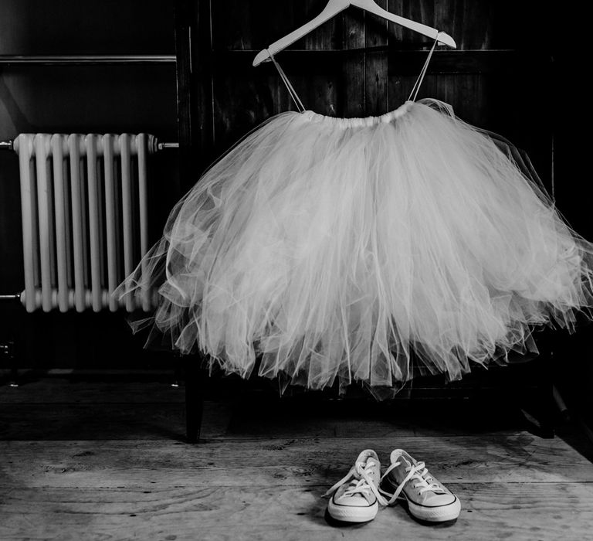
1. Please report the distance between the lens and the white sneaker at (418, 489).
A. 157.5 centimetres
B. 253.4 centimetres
A
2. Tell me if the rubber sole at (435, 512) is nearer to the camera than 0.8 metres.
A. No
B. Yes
A
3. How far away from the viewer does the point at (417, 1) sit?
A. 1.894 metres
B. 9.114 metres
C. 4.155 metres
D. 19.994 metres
A
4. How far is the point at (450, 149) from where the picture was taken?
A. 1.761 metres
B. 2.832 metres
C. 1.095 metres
A
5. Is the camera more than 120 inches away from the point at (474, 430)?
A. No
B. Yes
A
